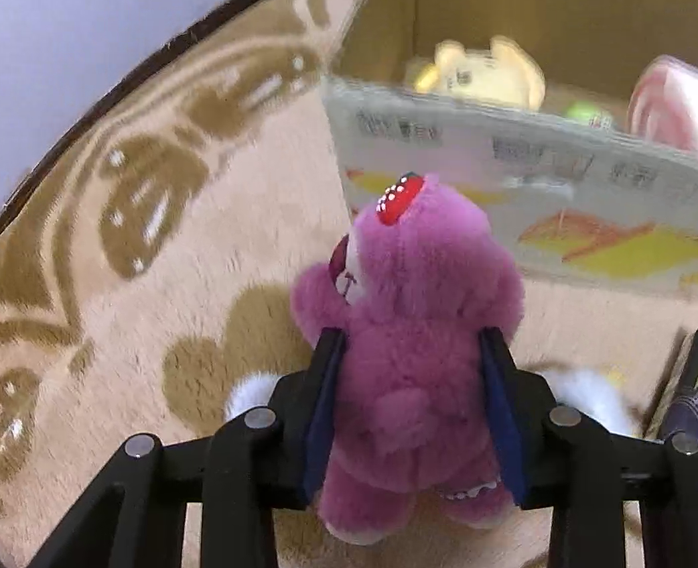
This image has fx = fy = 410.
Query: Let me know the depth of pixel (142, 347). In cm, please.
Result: 19.7
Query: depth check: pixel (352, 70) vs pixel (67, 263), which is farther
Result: pixel (67, 263)
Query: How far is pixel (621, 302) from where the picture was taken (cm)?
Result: 18.0
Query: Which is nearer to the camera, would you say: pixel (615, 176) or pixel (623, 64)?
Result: pixel (615, 176)
